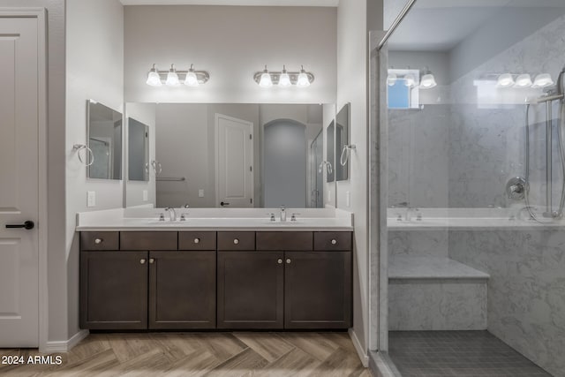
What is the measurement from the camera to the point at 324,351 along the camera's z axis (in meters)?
2.26

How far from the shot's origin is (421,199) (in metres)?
2.50

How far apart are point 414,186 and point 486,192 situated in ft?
1.68

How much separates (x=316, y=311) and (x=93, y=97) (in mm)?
2383

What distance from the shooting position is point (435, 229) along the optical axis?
8.23 feet

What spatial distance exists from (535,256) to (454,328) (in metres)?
0.70

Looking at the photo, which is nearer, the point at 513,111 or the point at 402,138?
the point at 513,111

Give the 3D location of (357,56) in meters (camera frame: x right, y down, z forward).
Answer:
(0.53, -0.93, 2.31)

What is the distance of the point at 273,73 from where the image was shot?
9.92 feet

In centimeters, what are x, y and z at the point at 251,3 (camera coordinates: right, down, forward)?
(-28, -168, 297)

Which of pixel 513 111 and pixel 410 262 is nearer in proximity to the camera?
pixel 513 111

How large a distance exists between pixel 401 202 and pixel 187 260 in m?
1.63

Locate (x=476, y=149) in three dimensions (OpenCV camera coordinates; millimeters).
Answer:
(1295, -260, 2186)

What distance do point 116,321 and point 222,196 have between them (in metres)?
1.29

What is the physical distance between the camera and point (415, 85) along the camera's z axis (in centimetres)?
254

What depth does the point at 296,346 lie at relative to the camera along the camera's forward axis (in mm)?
2328

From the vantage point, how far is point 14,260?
2.25 m

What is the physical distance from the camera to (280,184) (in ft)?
10.1

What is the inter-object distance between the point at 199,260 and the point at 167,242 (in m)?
0.28

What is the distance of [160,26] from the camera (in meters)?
3.00
